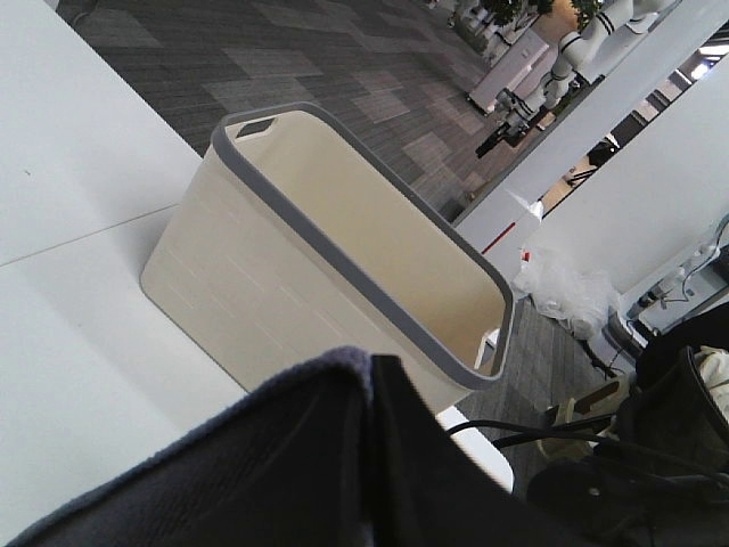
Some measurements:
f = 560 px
Find the depth of the spot at (562,327).
Answer: around 348.0 cm
From where this photo was taken, how far away is the spot at (183,391)?
Answer: around 55.3 cm
Can you tell me which is farther away, the spot at (48,128) or the spot at (447,62)?
Answer: the spot at (447,62)
Tell me the distance from the camera to the spot at (522,217).
Answer: around 206.9 cm
How far back from the lens is the spot at (201,359)?
Answer: around 59.1 cm
